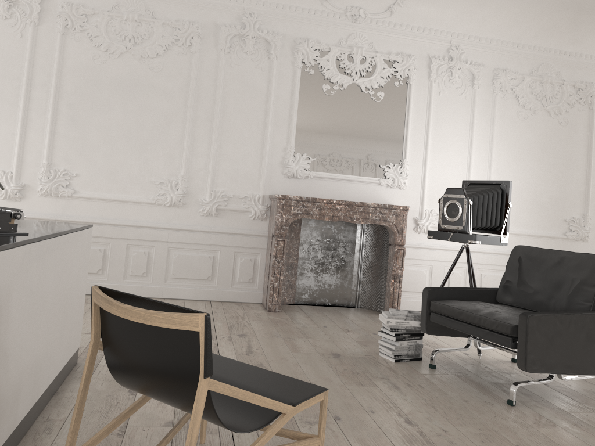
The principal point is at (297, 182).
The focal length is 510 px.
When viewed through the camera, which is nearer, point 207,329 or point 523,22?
point 207,329

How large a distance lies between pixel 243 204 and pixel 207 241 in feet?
1.92

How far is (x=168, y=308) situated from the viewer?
1598mm

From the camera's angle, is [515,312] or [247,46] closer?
[515,312]

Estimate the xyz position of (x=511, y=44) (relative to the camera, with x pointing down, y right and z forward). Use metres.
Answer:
(-1.76, 2.74, 6.57)

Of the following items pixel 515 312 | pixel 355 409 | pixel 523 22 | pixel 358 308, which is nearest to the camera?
pixel 355 409

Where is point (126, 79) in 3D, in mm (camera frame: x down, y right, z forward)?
(-1127, -1878, 5636)

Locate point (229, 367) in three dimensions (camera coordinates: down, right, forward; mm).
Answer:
(791, -289, 2192)

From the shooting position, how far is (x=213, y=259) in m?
5.75

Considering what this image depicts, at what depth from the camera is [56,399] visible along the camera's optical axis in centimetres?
269

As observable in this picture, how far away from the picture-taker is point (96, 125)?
5.56 metres

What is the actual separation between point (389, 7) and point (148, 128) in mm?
3185

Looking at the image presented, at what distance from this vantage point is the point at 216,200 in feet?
18.9

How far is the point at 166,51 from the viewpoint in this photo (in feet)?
18.8

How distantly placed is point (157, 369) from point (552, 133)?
6.37 m

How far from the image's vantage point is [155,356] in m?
1.66

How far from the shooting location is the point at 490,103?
6501mm

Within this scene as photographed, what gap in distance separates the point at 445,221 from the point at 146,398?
10.7 feet

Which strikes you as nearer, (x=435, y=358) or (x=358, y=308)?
(x=435, y=358)

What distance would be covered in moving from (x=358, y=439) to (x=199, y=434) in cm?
77

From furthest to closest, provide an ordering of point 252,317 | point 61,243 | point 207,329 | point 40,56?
point 40,56 > point 252,317 > point 61,243 > point 207,329

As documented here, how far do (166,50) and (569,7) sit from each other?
4.82 meters

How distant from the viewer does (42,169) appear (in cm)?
543
